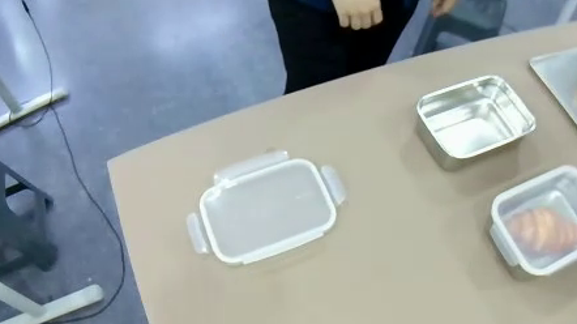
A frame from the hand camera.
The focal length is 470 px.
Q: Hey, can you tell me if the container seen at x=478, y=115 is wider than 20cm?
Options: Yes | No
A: No
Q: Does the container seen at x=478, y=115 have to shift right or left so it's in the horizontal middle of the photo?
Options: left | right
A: left
